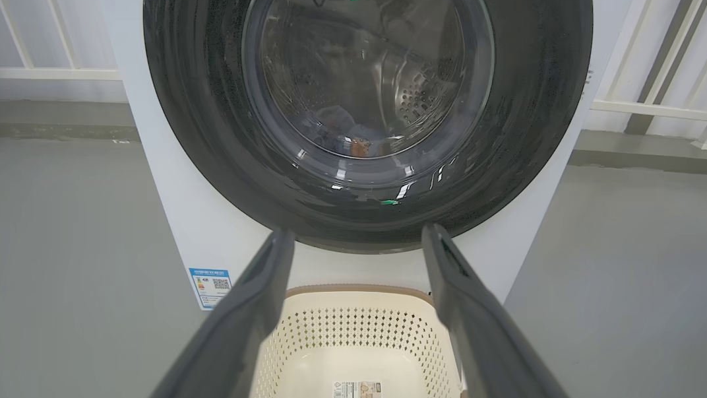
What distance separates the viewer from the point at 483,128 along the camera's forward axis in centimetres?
37.2

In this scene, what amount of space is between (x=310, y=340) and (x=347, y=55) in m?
0.459

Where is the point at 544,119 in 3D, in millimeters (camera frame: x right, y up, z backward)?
(211, 87, -341)

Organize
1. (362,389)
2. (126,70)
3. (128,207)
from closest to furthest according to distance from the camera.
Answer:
(126,70) → (362,389) → (128,207)

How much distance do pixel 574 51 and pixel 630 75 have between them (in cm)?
125.8

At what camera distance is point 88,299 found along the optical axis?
64.8 centimetres

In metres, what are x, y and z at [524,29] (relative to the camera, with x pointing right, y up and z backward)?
(0.170, 0.168, -0.299)

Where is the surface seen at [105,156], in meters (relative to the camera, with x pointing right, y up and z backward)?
(-0.761, 0.130, -0.989)

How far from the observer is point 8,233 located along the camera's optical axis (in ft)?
2.545

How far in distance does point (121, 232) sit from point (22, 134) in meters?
0.633

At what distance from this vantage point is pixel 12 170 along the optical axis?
942 millimetres

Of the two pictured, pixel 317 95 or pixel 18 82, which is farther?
pixel 18 82

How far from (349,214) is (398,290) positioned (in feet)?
0.545

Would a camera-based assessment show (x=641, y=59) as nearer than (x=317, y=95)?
No

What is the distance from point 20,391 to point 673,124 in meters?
2.025

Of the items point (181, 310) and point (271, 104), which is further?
point (181, 310)

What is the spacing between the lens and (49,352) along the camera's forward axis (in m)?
0.559

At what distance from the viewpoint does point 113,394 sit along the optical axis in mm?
511

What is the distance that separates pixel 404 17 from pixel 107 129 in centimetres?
103.8

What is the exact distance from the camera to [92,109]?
1038 mm

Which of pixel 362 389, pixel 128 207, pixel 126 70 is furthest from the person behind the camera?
pixel 128 207

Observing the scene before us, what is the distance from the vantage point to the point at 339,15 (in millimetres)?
342

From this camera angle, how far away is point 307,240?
0.459 meters
